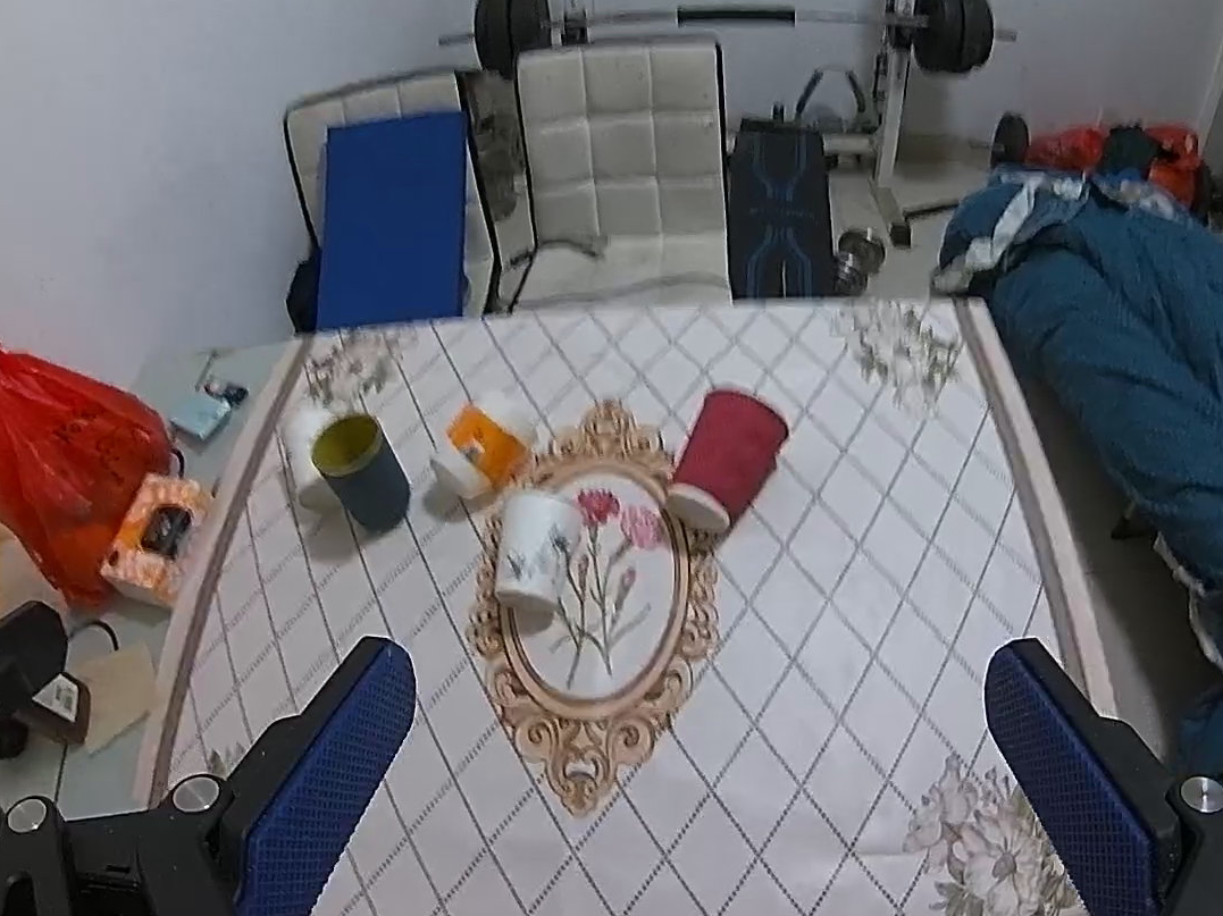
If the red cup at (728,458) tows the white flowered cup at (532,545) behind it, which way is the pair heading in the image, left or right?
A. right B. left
A. right
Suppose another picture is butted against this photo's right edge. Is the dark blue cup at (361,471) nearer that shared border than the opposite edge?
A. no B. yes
A. no
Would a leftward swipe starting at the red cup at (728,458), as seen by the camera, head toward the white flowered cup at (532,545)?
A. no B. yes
B. yes
